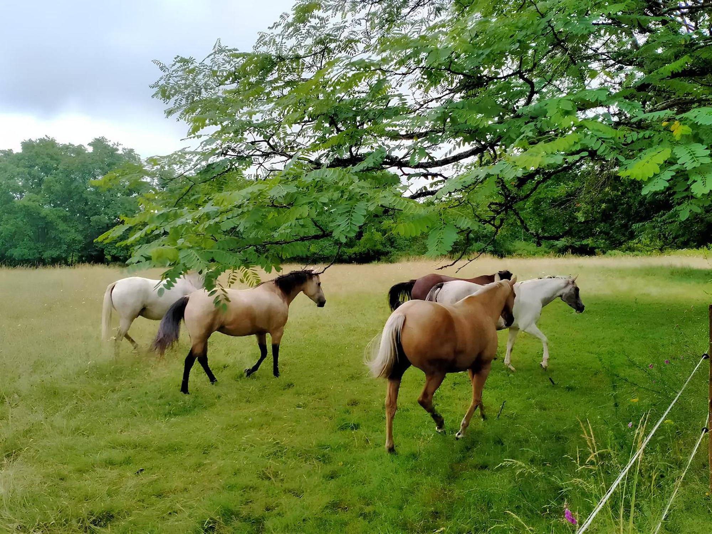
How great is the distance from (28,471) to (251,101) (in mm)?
3909

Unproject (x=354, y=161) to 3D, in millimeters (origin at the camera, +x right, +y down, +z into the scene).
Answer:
(-19, -1002, 3510)

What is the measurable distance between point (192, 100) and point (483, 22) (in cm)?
329

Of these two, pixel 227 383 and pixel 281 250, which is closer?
pixel 281 250

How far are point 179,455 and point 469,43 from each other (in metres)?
4.41

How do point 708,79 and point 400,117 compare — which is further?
point 708,79

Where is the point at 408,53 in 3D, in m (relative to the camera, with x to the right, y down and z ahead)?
(0.42, -1.70, 2.95)

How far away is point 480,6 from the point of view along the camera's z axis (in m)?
3.14

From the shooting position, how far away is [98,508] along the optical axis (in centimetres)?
278

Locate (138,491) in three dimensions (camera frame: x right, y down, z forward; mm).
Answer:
(-1766, 1827, 3014)

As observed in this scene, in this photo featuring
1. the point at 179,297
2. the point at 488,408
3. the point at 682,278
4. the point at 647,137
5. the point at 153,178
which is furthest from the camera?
the point at 682,278

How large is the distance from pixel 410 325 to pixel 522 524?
1.59m

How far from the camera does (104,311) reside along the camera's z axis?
18.2 feet

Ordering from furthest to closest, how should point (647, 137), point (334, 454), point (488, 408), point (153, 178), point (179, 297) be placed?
point (179, 297) → point (488, 408) → point (334, 454) → point (153, 178) → point (647, 137)

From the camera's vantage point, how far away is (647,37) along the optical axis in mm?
3518

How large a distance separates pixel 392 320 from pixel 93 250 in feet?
32.5

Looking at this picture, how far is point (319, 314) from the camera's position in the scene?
7809 millimetres

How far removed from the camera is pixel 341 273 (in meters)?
8.20

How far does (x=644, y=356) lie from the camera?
600cm

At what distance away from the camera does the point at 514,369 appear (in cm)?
574

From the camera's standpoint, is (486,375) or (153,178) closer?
(153,178)

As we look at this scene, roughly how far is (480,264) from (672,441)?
6.75m

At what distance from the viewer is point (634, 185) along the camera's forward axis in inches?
261
